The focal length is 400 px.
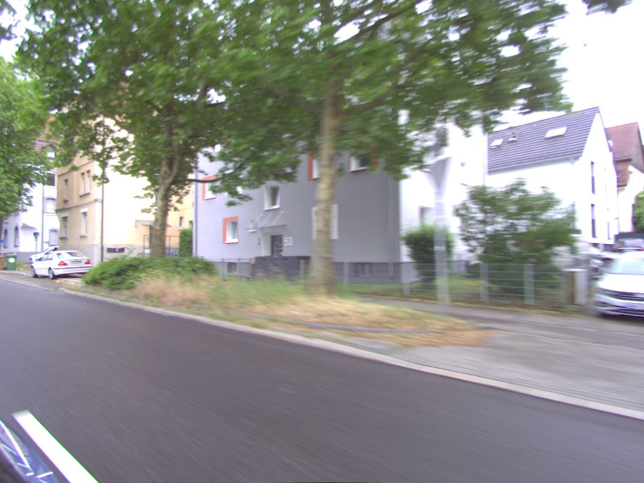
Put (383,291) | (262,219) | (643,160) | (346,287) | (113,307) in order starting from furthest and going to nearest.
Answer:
(643,160) > (262,219) > (383,291) > (113,307) > (346,287)

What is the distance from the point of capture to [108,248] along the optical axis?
103ft

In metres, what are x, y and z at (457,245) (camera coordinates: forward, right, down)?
(14.01, 4.75, 0.14)

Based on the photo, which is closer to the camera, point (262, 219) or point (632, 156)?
point (262, 219)

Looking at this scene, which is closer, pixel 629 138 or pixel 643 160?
pixel 629 138

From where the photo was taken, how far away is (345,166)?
59.3 feet

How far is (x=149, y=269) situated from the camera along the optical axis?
12489mm

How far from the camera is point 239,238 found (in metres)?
23.3

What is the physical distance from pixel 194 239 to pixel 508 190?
66.6 feet

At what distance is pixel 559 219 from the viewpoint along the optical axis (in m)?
10.6

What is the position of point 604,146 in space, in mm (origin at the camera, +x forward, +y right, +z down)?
(27970, 19998, -6543)

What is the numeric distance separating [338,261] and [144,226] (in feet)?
72.8

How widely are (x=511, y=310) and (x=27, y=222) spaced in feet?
172

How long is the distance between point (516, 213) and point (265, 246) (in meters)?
13.8

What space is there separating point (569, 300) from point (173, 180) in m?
11.8

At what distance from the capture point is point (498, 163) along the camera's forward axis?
92.0ft

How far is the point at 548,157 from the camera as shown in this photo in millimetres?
25310

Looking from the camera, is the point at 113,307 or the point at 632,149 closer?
the point at 113,307

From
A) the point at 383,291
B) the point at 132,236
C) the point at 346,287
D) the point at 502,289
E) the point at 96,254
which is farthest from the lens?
the point at 132,236

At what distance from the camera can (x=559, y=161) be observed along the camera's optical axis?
24816 mm

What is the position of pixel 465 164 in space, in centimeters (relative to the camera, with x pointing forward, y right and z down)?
(2144, 770, -406)

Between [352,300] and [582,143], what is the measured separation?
2382cm

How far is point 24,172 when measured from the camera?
29.1 meters
